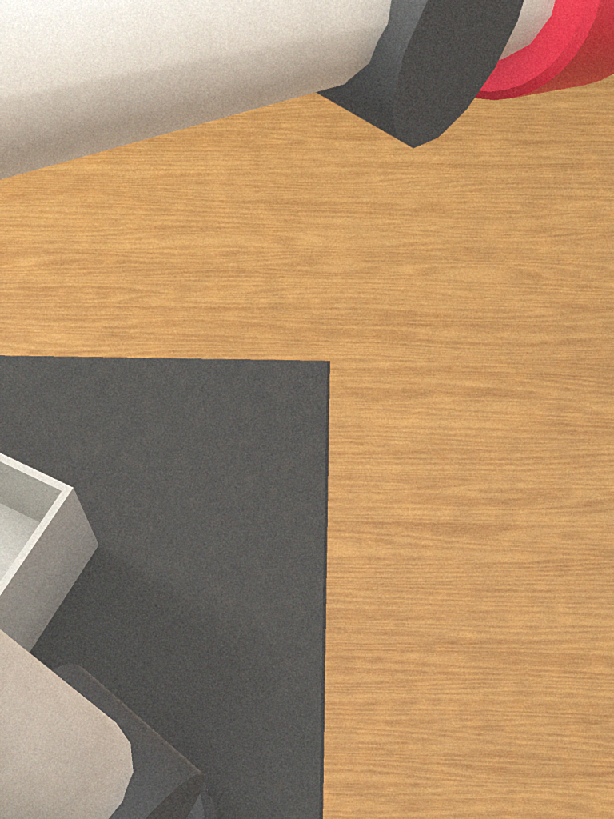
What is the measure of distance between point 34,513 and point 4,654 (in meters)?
0.352

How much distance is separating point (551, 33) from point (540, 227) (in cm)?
165.7

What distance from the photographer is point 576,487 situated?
167.3 centimetres

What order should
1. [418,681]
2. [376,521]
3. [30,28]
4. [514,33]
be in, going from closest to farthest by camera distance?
[30,28], [514,33], [418,681], [376,521]

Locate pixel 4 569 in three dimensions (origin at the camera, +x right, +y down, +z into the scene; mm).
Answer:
(-172, 91, 605)

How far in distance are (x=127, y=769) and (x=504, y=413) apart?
141.8 cm

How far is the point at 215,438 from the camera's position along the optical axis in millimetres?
650

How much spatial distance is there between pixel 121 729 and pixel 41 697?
0.124 m

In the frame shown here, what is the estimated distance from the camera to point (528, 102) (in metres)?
2.099

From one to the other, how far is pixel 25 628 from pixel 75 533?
56 millimetres

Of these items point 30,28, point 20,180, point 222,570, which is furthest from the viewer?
point 20,180

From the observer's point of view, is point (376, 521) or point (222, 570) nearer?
point (222, 570)

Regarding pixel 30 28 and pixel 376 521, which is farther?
pixel 376 521

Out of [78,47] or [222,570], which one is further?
[222,570]

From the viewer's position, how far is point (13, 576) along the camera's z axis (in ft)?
1.728

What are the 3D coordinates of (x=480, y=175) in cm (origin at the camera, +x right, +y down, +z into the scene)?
(32.6, -44.1, 200.4)

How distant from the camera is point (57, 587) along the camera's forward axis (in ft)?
1.913

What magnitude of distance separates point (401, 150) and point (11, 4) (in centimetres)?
195.0

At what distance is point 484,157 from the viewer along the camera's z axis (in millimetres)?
2026

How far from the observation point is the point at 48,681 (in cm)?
30.2

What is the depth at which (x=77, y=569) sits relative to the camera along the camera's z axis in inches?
23.59

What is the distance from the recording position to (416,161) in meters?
2.022

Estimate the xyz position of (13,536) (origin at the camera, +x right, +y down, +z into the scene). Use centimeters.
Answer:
(-17.0, 7.3, 61.5)
